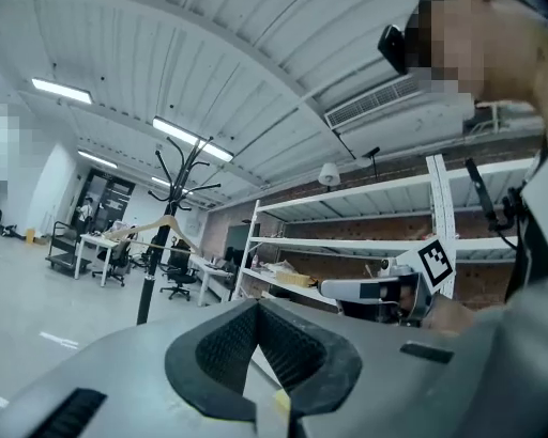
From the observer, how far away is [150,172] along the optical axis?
3629 mm

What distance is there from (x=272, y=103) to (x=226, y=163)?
1.677 m

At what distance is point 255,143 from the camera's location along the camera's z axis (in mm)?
2449

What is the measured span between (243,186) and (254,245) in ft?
6.804

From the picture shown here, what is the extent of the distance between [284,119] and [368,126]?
1.015 meters

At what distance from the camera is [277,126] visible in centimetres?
204.4

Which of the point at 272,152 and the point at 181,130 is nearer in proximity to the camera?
the point at 181,130

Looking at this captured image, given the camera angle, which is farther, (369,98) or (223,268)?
(223,268)

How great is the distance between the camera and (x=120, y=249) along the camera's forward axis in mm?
2131

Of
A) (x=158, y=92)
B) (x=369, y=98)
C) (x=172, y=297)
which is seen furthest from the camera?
(x=172, y=297)

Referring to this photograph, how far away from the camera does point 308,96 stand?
130.6 cm

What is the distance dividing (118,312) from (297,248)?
2.577 m

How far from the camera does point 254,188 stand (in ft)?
12.968

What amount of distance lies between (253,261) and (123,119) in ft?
10.508

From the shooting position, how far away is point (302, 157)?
257.8cm

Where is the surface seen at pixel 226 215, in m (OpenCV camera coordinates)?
(-1.423, -0.117, 4.709)

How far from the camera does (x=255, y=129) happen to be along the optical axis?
214.8cm

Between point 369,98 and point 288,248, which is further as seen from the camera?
point 288,248

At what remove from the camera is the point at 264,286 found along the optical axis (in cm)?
254.9

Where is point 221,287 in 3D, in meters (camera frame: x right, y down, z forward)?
(-1.207, 1.622, 3.455)

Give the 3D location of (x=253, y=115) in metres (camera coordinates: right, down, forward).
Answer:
(-0.242, -1.352, 1.901)

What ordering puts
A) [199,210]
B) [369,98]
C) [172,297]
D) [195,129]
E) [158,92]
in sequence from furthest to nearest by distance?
[199,210]
[172,297]
[195,129]
[158,92]
[369,98]

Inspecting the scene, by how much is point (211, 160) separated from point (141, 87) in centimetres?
169.7
